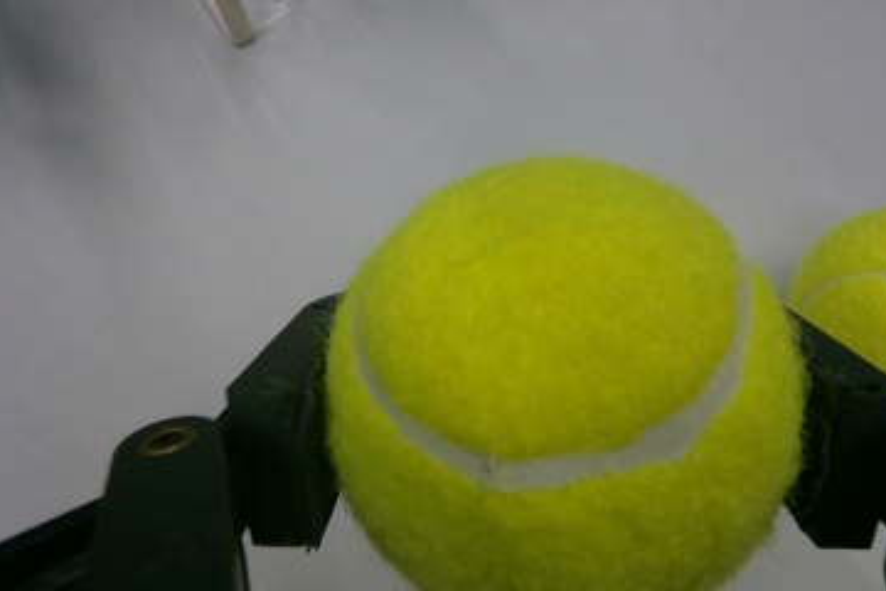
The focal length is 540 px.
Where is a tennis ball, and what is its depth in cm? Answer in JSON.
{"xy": [564, 363], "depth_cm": 6.2}
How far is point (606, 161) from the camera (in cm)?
22.8
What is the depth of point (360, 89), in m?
0.236
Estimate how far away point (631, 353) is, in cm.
6.3
